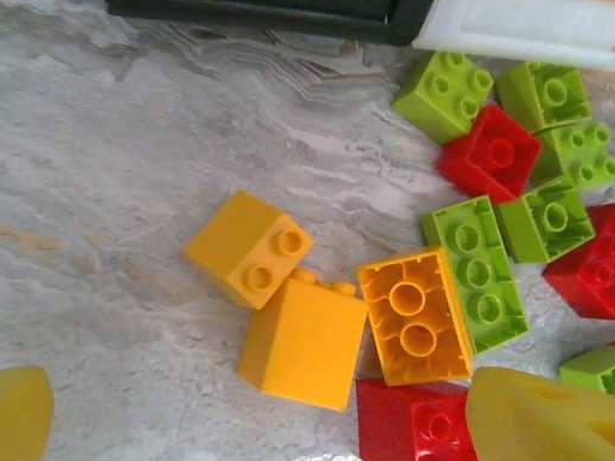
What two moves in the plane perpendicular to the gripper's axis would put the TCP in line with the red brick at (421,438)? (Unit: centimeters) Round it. 6 to the right; 6 down
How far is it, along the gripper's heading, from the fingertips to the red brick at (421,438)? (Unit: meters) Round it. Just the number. 0.04
